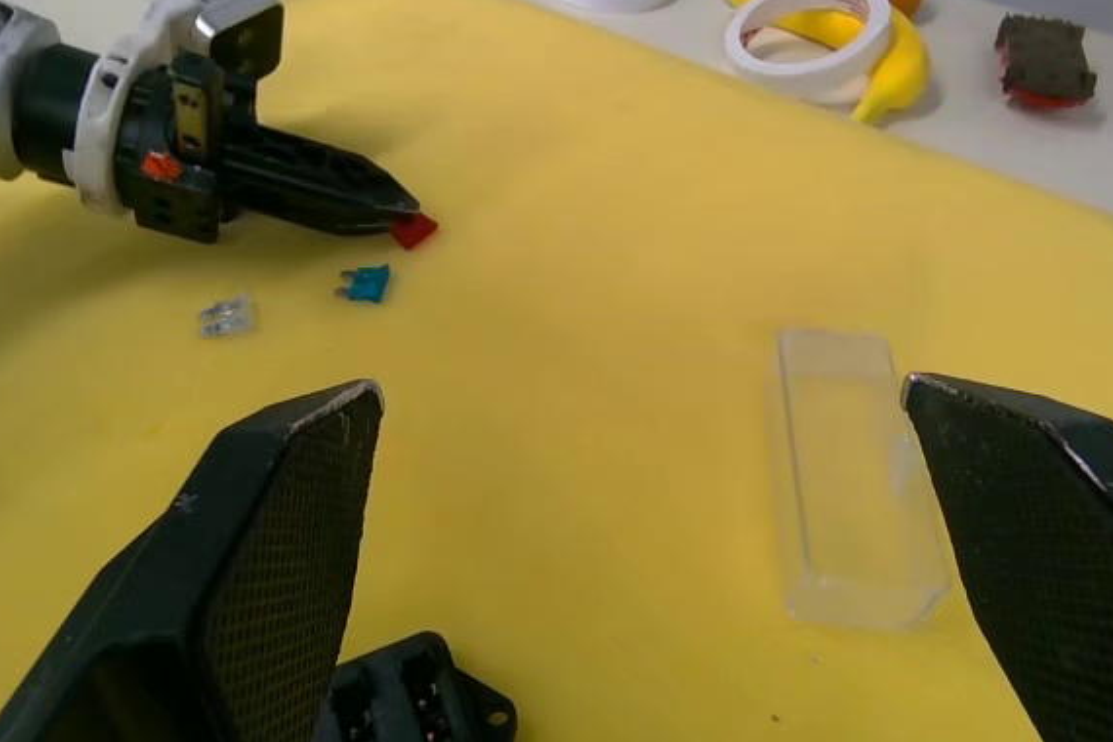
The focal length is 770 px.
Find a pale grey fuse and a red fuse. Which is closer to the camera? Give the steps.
Pale grey fuse: at (227, 317), depth ≈ 26.8 cm
Red fuse: at (414, 227), depth ≈ 30.7 cm
Compare the depths: 26.8 < 30.7
Closer: pale grey fuse
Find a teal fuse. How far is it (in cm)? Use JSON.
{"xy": [364, 282], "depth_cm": 28.1}
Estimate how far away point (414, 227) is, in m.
0.31
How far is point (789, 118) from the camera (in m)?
0.39
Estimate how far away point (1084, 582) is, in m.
0.07
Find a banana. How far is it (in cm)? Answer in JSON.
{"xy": [893, 61], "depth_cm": 41.6}
